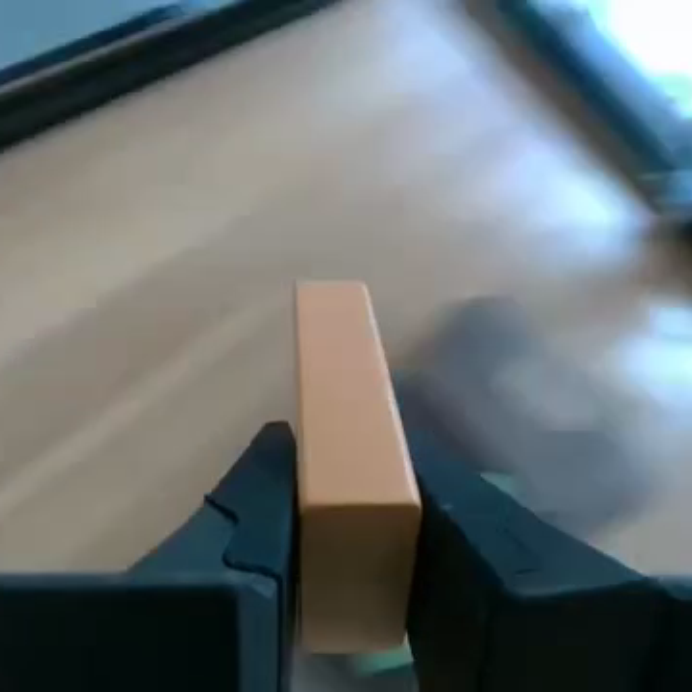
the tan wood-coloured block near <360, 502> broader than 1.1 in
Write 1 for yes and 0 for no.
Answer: 0
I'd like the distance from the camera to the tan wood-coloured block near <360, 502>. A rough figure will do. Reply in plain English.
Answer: The tan wood-coloured block near <360, 502> lies at roughly 3 in from the camera.
